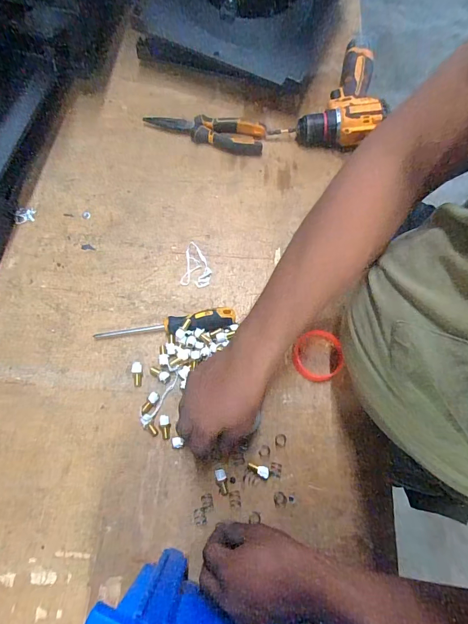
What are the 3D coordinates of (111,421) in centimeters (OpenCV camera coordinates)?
(-16.0, 14.3, 44.8)

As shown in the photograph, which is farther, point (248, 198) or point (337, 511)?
point (248, 198)

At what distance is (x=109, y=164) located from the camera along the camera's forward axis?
0.569m

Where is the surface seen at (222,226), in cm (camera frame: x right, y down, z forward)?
(-1.9, -13.5, 54.3)

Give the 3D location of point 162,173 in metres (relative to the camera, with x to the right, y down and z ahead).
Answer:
(-0.119, -0.229, 0.569)

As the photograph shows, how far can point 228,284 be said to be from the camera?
20.27 inches

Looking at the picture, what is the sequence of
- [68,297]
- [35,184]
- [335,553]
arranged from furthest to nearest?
[35,184] > [68,297] > [335,553]

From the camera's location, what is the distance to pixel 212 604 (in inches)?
13.05

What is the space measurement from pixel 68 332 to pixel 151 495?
0.801 ft

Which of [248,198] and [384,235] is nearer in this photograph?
[384,235]

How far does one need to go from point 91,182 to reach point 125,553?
529mm

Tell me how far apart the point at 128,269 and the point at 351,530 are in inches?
18.04

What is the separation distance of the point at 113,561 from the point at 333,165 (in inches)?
25.59

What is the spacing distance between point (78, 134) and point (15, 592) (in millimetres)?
651

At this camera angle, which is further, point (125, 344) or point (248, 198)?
point (248, 198)

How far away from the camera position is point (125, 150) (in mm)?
579

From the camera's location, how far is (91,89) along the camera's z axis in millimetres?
603

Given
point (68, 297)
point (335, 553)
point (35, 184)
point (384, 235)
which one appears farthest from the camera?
point (35, 184)

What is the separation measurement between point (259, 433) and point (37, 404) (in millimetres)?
294

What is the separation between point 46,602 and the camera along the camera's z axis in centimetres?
38.9

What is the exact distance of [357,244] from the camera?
0.326 meters

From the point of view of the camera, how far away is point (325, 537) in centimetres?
41.6

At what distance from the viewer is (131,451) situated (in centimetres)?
43.8
